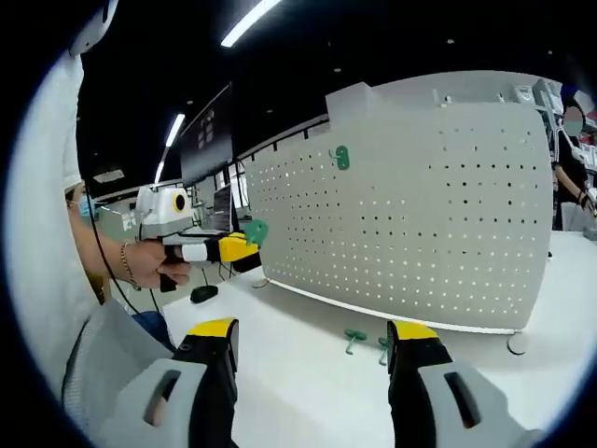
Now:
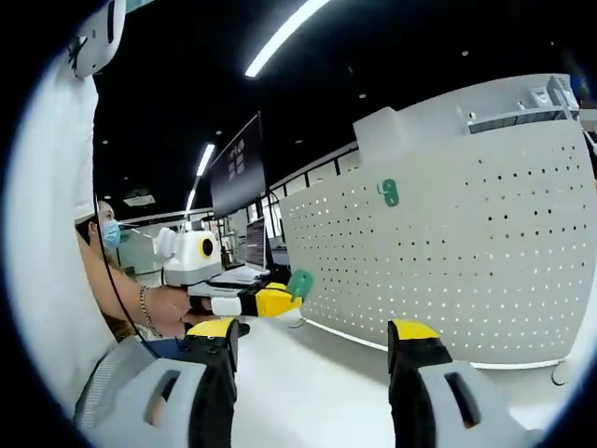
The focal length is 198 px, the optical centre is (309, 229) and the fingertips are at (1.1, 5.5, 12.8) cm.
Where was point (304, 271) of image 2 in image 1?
[260, 221]
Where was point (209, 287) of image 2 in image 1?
[181, 238]
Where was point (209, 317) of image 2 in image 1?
[180, 268]
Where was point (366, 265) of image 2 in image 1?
[321, 224]
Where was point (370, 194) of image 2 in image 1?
[324, 159]
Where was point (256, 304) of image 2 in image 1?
[219, 249]
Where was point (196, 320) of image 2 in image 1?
[170, 270]
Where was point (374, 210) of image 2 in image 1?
[328, 173]
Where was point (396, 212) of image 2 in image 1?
[348, 175]
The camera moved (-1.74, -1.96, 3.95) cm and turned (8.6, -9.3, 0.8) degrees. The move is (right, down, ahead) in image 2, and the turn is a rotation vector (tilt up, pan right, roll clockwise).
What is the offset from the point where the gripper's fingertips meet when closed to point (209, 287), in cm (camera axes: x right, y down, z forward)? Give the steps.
In image 1: (181, 238)
Lens distortion: too large to triangulate
Estimated depth ~ 20.3 cm
Right of the camera ~ -11.7 cm
Down from the camera ~ 6.9 cm
From the fingertips = (right, down, depth) - fingertips = (-11.7, 6.9, 20.3) - (1.1, 5.5, 12.8) = (-12.8, 1.4, 7.5) cm
Between the fingers? no
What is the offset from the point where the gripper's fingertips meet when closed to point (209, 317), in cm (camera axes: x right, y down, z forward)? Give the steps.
In image 1: (180, 268)
Lens distortion: too large to triangulate
Estimated depth ~ 21.3 cm
Right of the camera ~ -12.9 cm
Down from the camera ~ 11.4 cm
From the fingertips = (right, down, depth) - fingertips = (-12.9, 11.4, 21.3) - (1.1, 5.5, 12.8) = (-14.0, 5.9, 8.5) cm
Between the fingers? no
